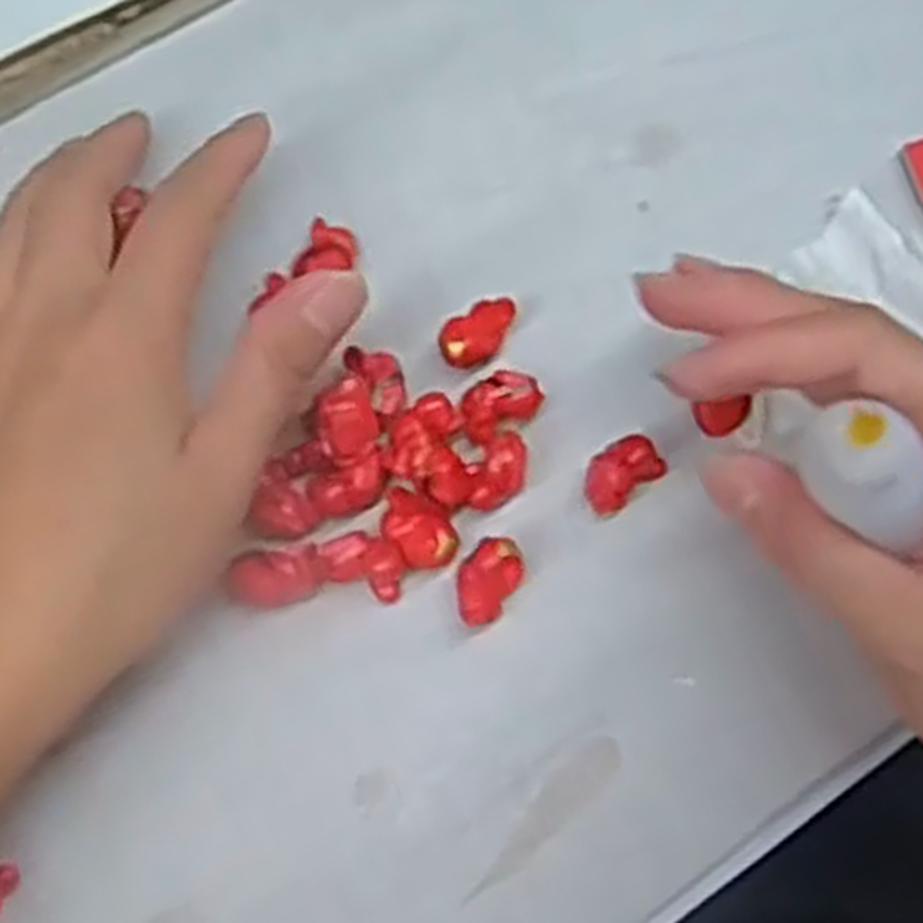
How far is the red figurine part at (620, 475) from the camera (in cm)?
32.7
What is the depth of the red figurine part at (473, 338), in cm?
34.2
